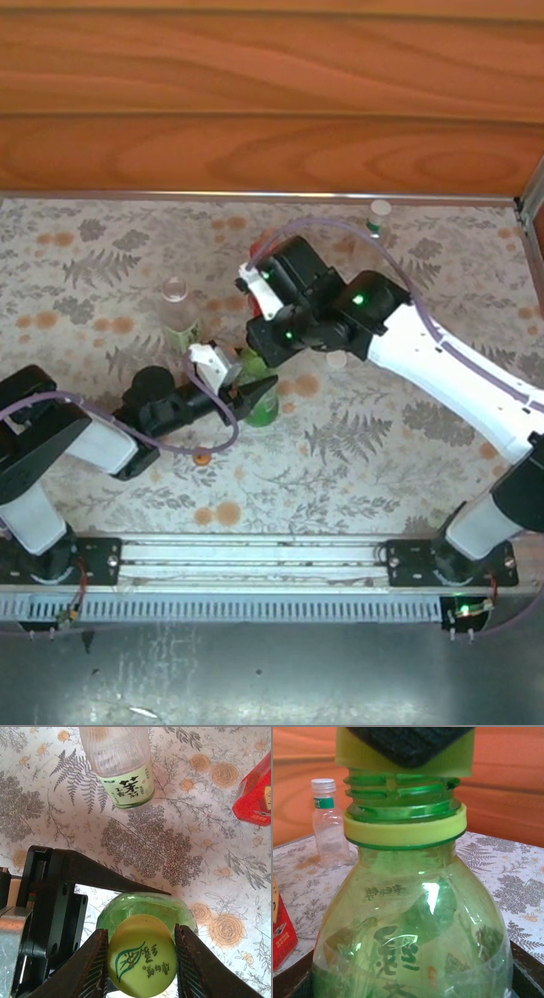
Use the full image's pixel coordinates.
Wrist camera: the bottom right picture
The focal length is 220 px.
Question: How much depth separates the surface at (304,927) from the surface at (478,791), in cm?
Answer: 33.1

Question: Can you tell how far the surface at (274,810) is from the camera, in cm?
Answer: 53.9

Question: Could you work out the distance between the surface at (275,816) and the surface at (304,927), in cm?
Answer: 37.1

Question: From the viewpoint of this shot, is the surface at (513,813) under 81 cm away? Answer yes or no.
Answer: Yes

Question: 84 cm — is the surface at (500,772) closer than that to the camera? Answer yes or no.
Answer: Yes

